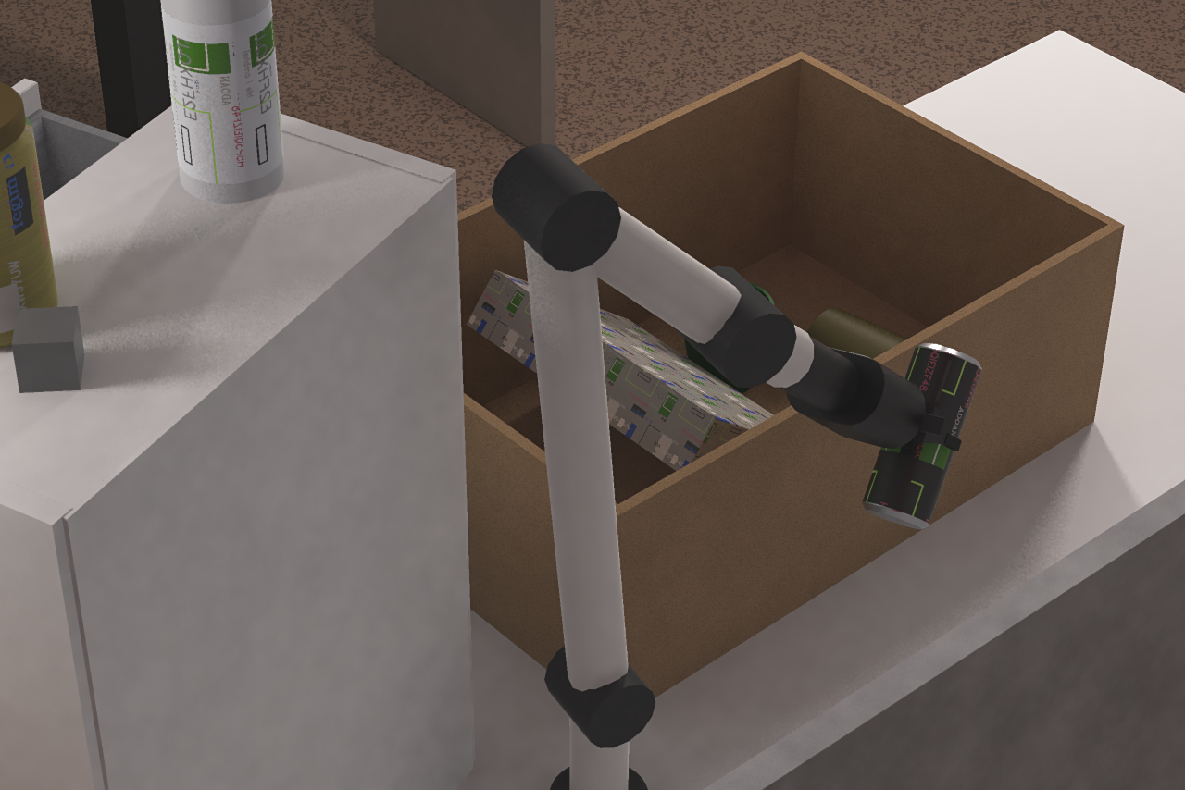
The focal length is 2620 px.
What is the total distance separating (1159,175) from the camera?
2.769m

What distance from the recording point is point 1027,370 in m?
2.305

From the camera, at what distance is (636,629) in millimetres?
2076

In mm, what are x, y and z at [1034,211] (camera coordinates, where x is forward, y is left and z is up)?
(2366, -400, 166)

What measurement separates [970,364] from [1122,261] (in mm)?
731

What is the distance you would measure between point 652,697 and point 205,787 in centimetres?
37.6

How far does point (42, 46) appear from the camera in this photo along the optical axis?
4.731m

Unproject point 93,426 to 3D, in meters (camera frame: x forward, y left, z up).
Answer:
(1.526, 0.291, -0.019)

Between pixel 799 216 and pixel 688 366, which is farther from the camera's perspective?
pixel 799 216

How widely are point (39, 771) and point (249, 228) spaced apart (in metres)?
0.368

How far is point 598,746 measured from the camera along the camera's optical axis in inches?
75.93

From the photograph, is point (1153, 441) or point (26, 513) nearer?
point (26, 513)

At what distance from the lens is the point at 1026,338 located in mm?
2277

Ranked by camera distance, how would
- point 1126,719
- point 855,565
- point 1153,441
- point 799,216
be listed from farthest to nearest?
point 799,216, point 1153,441, point 855,565, point 1126,719

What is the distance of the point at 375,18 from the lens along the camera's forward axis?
468.0cm

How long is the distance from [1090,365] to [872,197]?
0.944 ft

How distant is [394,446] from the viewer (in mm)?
1785
